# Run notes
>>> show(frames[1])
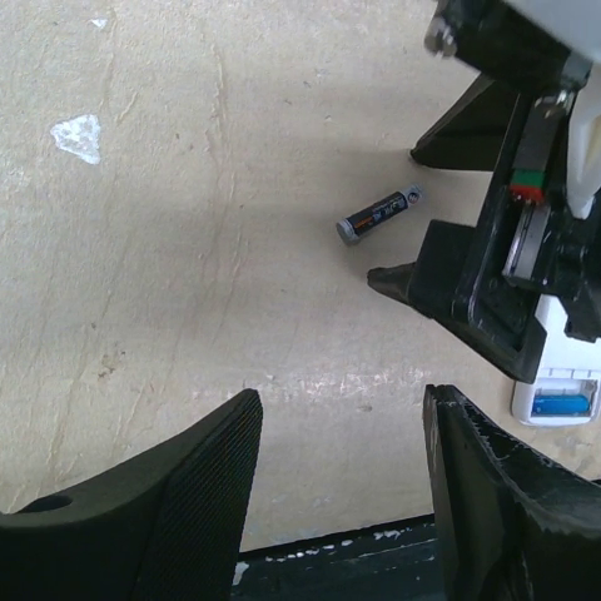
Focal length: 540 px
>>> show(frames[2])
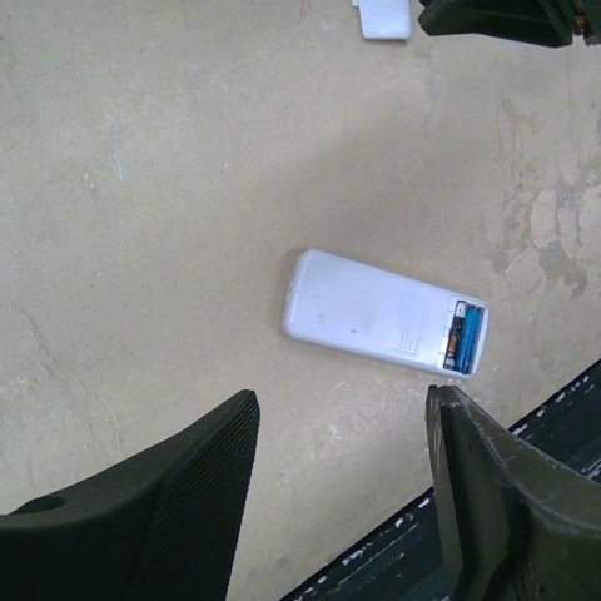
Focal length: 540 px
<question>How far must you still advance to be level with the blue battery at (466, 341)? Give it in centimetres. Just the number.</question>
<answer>13.6</answer>
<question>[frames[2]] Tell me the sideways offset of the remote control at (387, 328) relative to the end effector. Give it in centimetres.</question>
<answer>right by 1.4</answer>
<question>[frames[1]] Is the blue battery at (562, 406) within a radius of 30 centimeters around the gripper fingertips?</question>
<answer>Yes.</answer>
